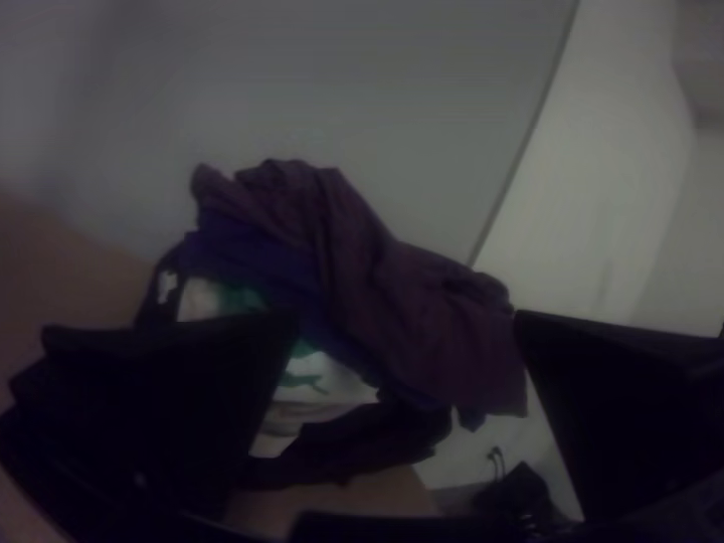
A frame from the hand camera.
What's the camera's distance to the purple-grey garment near <399, 302> (millimetres)?
=> Approximately 239 mm
distance camera the spot at <429, 501>
Use millimetres.
=> Approximately 291 mm
How far into the scene is the spot at <365, 440>, counting from the camera (millimetres)?
=> Approximately 270 mm
Which would the camera see as farther away: the spot at <410, 146> or the spot at <266, 292>?
=> The spot at <410, 146>
need distance the spot at <363, 41> to the purple-grey garment near <399, 302>
Use millimetres.
=> Approximately 579 mm
Please determine how far apart the spot at <429, 501> and the spot at <266, 292> are. Use millimetres.
=> Approximately 261 mm
